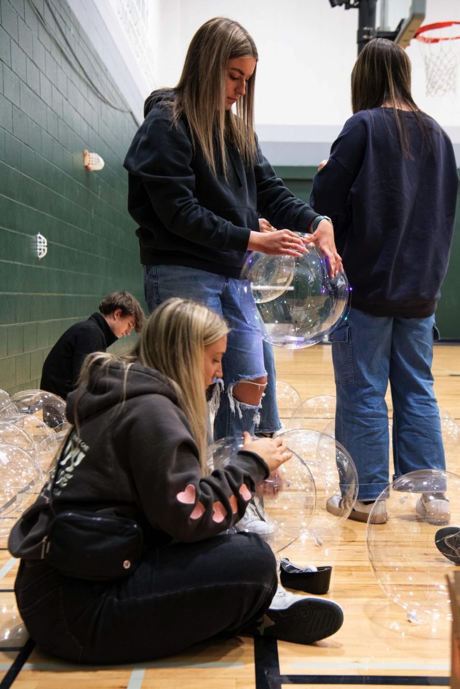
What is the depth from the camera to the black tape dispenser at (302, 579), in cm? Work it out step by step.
Edges: (279, 572), (330, 581)
Real size parallel to the image plane ≈ 13.7 cm
Size in pixels = sqrt((330 - 279)^2 + (581 - 572)^2) = 52 px
Focal length ≈ 720 px
Distance from the camera = focal length * real size / size in pixels = 720 * 13.7 / 52 = 189.7 cm
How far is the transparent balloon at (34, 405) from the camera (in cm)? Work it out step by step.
Edges: (11, 397), (67, 428)
Real size parallel to the image plane ≈ 30.3 cm
Size in pixels = sqrt((67 - 11)^2 + (428 - 397)^2) = 64 px
Distance from the camera = focal length * real size / size in pixels = 720 * 30.3 / 64 = 340.9 cm
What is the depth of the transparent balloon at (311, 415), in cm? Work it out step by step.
Edges: (289, 418), (334, 418)
Real size parallel to the image plane ≈ 20.8 cm
Size in pixels = 334 - 289 = 45 px
Distance from the camera = focal length * real size / size in pixels = 720 * 20.8 / 45 = 332.8 cm
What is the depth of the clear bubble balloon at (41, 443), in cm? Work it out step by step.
Edges: (15, 414), (51, 468)
Real size parallel to the image plane ≈ 27.7 cm
Size in pixels = sqrt((51 - 15)^2 + (468 - 414)^2) = 65 px
Distance from the camera = focal length * real size / size in pixels = 720 * 27.7 / 65 = 306.8 cm
